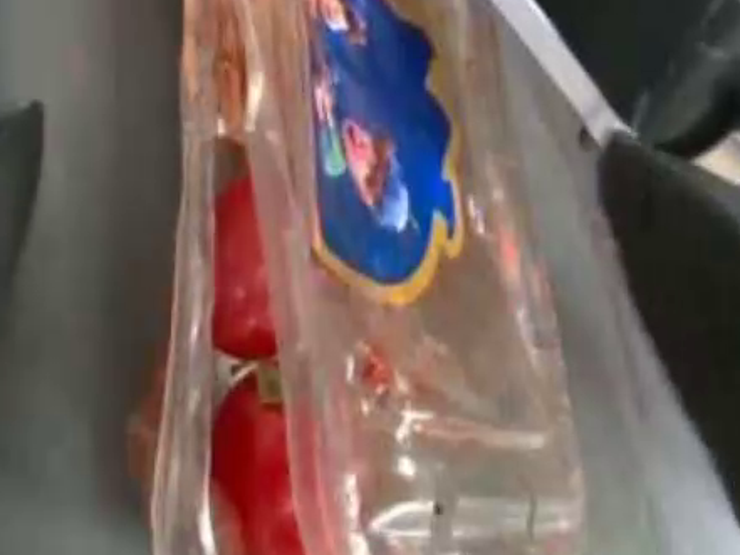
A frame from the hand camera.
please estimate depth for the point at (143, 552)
About 11.9 cm
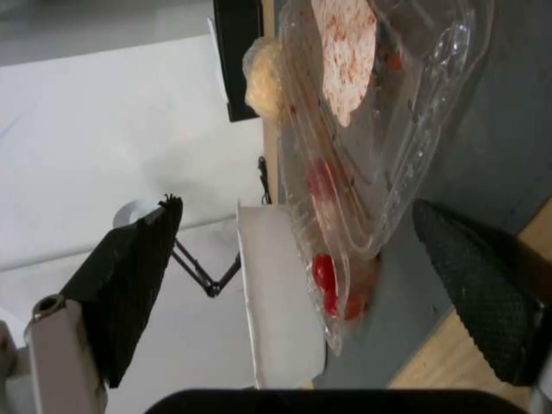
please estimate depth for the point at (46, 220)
About 93.7 cm
